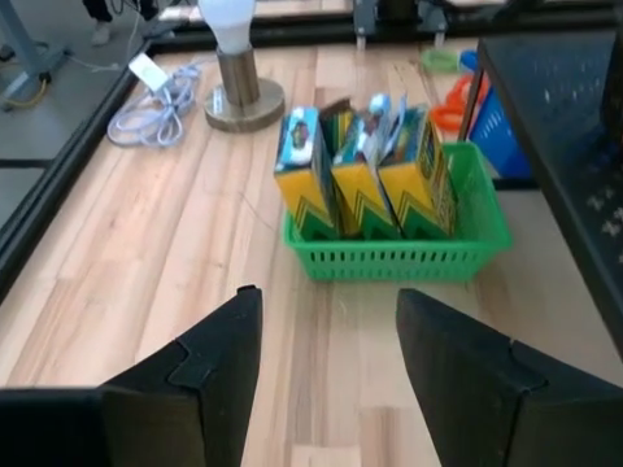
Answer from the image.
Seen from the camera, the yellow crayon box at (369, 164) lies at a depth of 28 cm.
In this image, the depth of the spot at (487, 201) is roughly 31 cm.
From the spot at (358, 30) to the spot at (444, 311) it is 58 cm.
